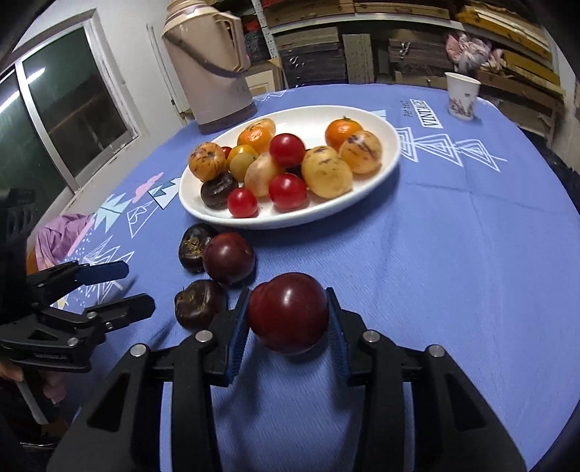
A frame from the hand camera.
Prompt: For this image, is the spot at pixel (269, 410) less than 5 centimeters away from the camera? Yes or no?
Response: no

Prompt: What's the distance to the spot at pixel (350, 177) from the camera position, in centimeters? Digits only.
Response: 17.6

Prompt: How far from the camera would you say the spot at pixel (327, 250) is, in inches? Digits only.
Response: 6.7

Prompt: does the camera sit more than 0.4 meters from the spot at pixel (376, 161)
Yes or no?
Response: no

